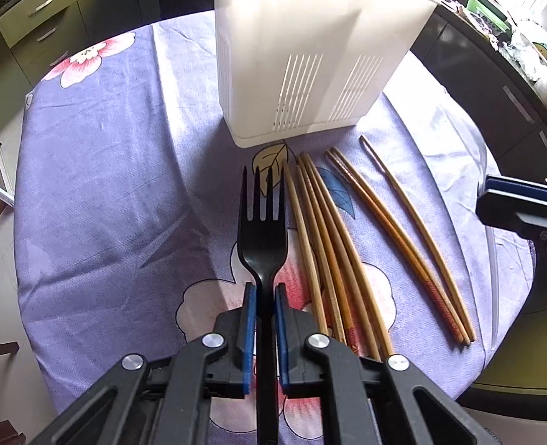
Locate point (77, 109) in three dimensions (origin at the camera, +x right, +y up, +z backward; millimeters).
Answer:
(-218, 129, -206)

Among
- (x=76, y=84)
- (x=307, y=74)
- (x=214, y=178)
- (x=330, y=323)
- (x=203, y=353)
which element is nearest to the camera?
(x=203, y=353)

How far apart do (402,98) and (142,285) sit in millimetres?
348

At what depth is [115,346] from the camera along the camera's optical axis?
14.5 centimetres

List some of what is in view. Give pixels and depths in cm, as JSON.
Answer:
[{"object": "white slotted utensil holder", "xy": [308, 63], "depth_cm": 13.6}, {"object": "purple flowered tablecloth", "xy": [120, 205], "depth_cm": 18.0}, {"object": "black plastic fork", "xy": [262, 243], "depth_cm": 12.9}]

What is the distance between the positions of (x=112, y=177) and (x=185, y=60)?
0.16m

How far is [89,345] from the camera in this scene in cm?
14.1

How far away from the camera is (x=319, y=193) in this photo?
20.5cm

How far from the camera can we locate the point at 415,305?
188 millimetres

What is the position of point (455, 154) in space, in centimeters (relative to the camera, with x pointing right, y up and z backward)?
(23.0, 8.7, -25.8)

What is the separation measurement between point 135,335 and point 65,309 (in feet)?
0.22

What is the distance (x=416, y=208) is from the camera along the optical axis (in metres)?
0.22

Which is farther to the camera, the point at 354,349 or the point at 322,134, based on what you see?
the point at 322,134

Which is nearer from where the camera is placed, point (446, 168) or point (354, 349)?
point (354, 349)

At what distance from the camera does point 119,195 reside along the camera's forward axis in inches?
7.20

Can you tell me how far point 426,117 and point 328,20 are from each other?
0.24 m

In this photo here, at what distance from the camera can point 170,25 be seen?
27.0cm

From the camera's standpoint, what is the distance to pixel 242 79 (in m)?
0.14
